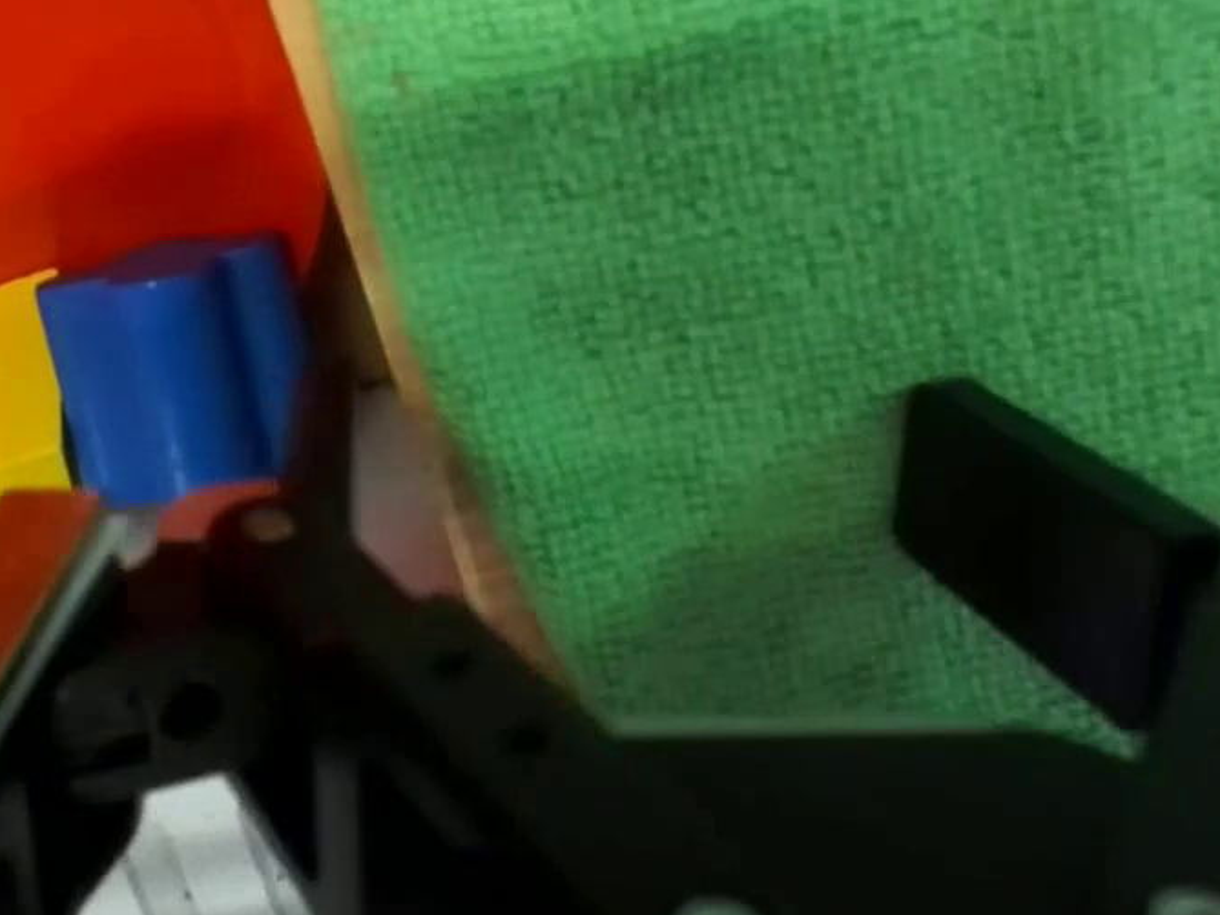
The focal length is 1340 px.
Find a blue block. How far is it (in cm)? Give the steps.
Location: (172, 325)
Edges: (61, 395), (306, 343)
Span in the image = sqrt((306 - 61)^2 + (395 - 343)^2) = 250 px
True span: about 4.4 cm
Depth = focal length * true span / span in the image = 1340 * 4.4 / 250 = 23.6 cm
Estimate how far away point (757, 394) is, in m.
0.157
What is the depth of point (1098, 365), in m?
0.155
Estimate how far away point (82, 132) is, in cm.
23.8
